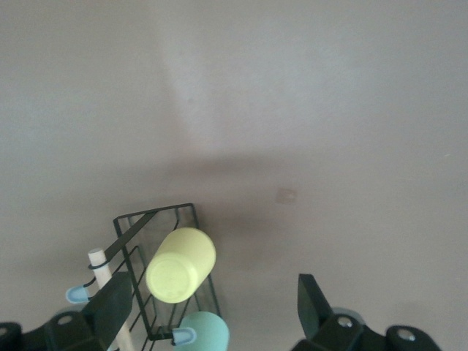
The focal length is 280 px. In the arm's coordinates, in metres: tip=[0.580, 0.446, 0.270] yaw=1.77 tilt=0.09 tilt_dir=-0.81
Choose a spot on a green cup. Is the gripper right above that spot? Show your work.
Green cup: pixel (208, 335)
Spot straight below the gripper: (241, 185)
Offset right in the picture ≈ -0.037 m
Offset up in the picture ≈ -0.175 m
Picture right, in the arm's axes = (cos(yaw), sin(yaw)) = (cos(1.77), sin(1.77)) = (-0.198, 0.980)
Picture up, in the arm's axes = (-sin(yaw), cos(yaw)) = (-0.980, -0.198)
Move = offset right × picture right + offset up × picture up = -0.037 × (-0.198, 0.980) + (-0.175) × (-0.980, -0.198) = (0.179, -0.002) m
Goal = tip + move = (0.580, 0.446) + (0.179, -0.002) = (0.759, 0.444) m
Distance to move = √(0.179² + (-0.002)²) = 0.179 m
Lined up (within 0.02 m)? 0.179 ≥ 0.02, so no
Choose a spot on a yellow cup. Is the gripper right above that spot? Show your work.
Yellow cup: pixel (180, 265)
Spot straight below the gripper: (241, 185)
Offset right in the picture ≈ -0.057 m
Offset up in the picture ≈ -0.057 m
Picture right, in the arm's axes = (cos(yaw), sin(yaw)) = (cos(1.77), sin(1.77)) = (-0.198, 0.980)
Picture up, in the arm's axes = (-sin(yaw), cos(yaw)) = (-0.980, -0.198)
Move = offset right × picture right + offset up × picture up = -0.057 × (-0.198, 0.980) + (-0.057) × (-0.980, -0.198) = (0.067, -0.045) m
Goal = tip + move = (0.580, 0.446) + (0.067, -0.045) = (0.647, 0.401) m
Distance to move = √(0.067² + (-0.045)²) = 0.081 m
Lined up (within 0.02 m)? 0.081 ≥ 0.02, so no
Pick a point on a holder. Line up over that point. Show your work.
Holder: pixel (150, 217)
Spot straight below the gripper: (241, 185)
Offset right in the picture ≈ -0.130 m
Offset up in the picture ≈ -0.039 m
Picture right, in the arm's axes = (cos(yaw), sin(yaw)) = (cos(1.77), sin(1.77)) = (-0.198, 0.980)
Picture up, in the arm's axes = (-sin(yaw), cos(yaw)) = (-0.980, -0.198)
Move = offset right × picture right + offset up × picture up = -0.130 × (-0.198, 0.980) + (-0.039) × (-0.980, -0.198) = (0.064, -0.120) m
Goal = tip + move = (0.580, 0.446) + (0.064, -0.120) = (0.644, 0.326) m
Distance to move = √(0.064² + (-0.120)²) = 0.136 m
Already lined up (within 0.02 m)? 0.136 ≥ 0.02, so no
